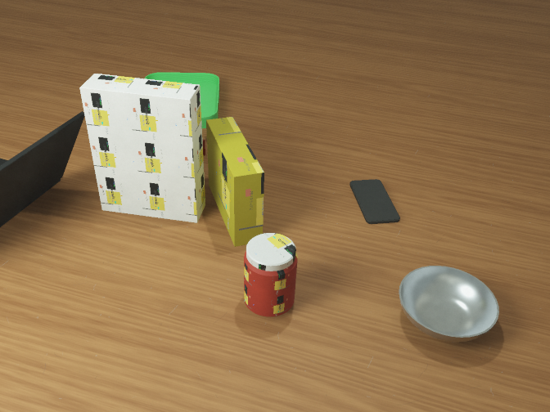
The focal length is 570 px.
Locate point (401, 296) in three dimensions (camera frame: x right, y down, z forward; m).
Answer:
(0.206, 0.147, 0.926)

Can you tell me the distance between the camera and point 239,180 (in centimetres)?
97.7

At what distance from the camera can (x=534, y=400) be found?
0.818m

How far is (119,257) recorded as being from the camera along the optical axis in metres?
1.031

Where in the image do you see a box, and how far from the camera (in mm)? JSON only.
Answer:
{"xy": [146, 145], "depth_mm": 1028}

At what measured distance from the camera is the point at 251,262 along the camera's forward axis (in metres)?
0.873

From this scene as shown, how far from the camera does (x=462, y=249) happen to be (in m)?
1.079

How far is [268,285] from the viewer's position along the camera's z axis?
879 millimetres

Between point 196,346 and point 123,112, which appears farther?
point 123,112

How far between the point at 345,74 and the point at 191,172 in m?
0.825

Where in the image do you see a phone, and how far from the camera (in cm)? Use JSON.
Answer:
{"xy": [374, 201], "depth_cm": 118.1}

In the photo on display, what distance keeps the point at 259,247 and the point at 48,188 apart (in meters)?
0.541

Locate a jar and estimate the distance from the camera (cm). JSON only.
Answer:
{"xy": [270, 274], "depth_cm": 86.7}

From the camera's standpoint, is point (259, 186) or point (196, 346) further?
point (259, 186)

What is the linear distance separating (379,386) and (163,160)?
0.539 m

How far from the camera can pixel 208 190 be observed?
3.960 feet

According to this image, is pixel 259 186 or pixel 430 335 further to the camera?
pixel 259 186

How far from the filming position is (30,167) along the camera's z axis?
1023 millimetres

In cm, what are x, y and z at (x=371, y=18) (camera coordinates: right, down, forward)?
(36.2, -70.1, 212.7)

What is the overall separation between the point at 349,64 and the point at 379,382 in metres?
1.175
